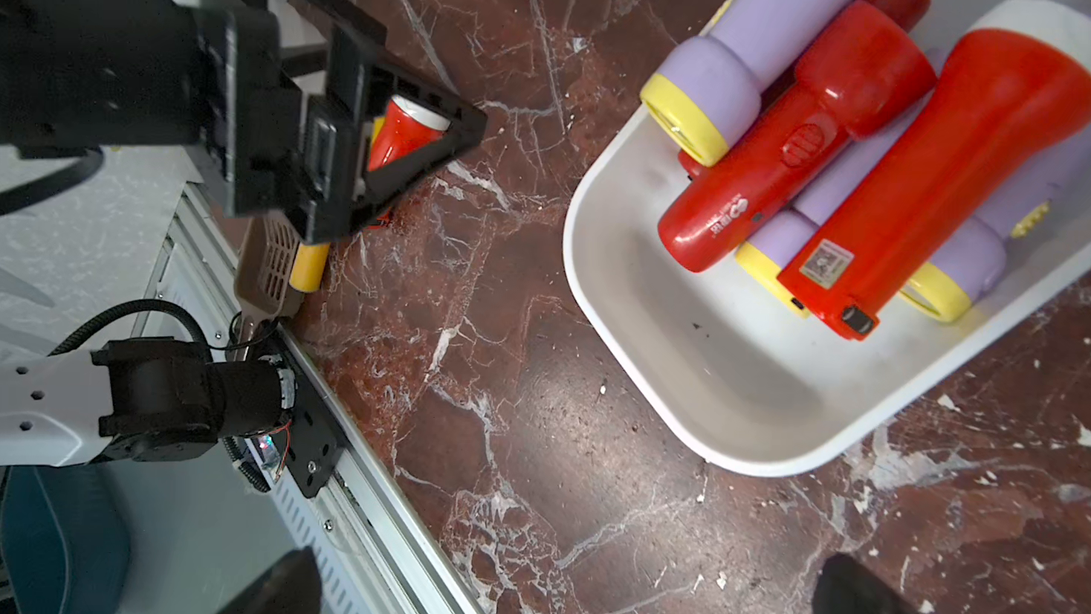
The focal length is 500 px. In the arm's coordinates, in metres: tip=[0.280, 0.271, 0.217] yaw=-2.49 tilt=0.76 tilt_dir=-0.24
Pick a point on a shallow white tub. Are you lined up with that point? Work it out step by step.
Shallow white tub: at (729, 369)
Spot straight below the gripper: (740, 441)
Offset right in the image ≈ -0.016 m
Offset up in the image ≈ 0.027 m
Image right, in the arm's axes = (cos(yaw), sin(yaw)) = (cos(-2.49), sin(-2.49)) = (-0.795, -0.606)
Image up, in the arm's axes = (-sin(yaw), cos(yaw)) = (0.606, -0.795)
Move = offset right × image right + offset up × image up = -0.016 × (-0.795, -0.606) + 0.027 × (0.606, -0.795) = (0.029, -0.012) m
New position = tip + move = (0.280, 0.271) + (0.029, -0.012) = (0.309, 0.259) m
Distance to move = √(0.029² + (-0.012)²) = 0.031 m
Lined up (within 0.02 m)? 0.031 ≥ 0.02, so no
